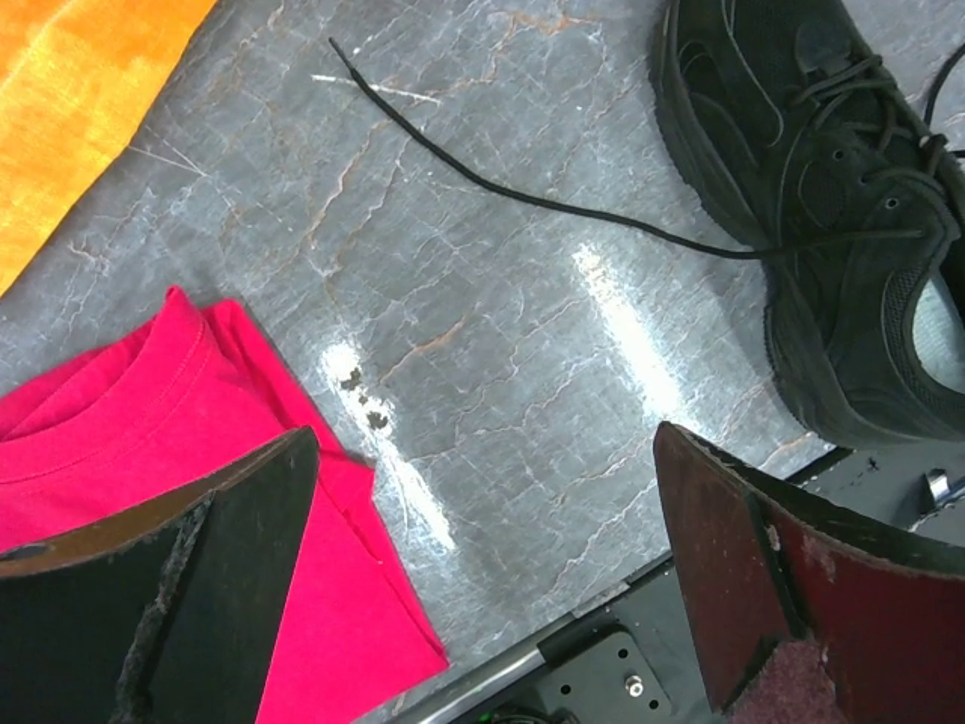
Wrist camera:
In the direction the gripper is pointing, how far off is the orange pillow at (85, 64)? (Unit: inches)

6.5 in along the approach axis.

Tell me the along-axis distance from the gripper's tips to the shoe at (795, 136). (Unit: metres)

The shoe at (795, 136) is 0.164 m ahead.

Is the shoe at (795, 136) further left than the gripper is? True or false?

False.

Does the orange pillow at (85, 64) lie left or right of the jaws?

I'd say left.

